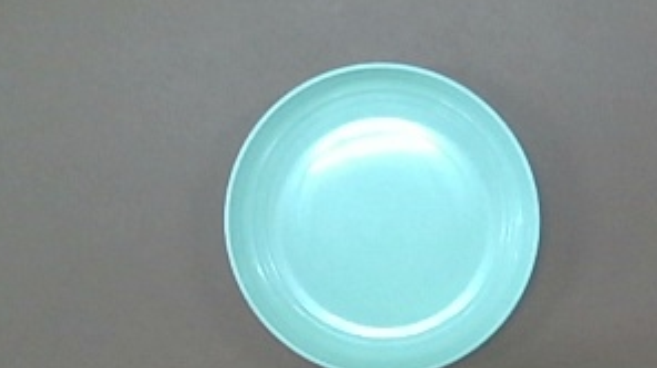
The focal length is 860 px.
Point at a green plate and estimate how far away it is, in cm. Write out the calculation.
Location: (382, 193)
Edges: (225, 221), (538, 221)
Size in the image = 538 - 225 = 313 px
Real size ≈ 19.7 cm
Depth = focal length * real size / size in the image = 860 * 19.7 / 313 = 54.1 cm
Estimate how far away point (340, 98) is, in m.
0.540
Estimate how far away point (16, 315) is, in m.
0.572
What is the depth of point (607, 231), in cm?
56.5
